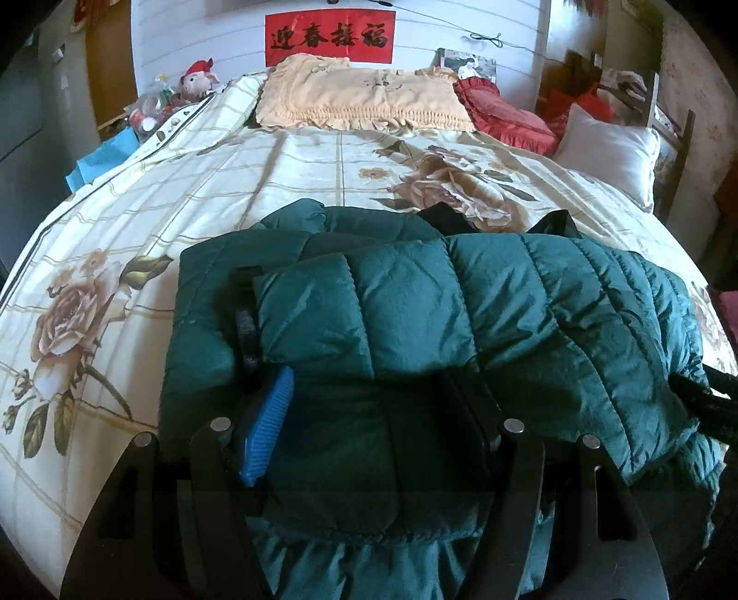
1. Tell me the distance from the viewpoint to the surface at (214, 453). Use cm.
approximately 6.1 centimetres
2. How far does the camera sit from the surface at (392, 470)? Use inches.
approximately 3.3 inches
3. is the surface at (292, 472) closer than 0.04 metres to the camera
no
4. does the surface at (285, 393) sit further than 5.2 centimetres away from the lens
yes
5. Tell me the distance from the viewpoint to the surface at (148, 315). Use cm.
approximately 18.6 centimetres
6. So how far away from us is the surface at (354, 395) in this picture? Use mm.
approximately 104 millimetres
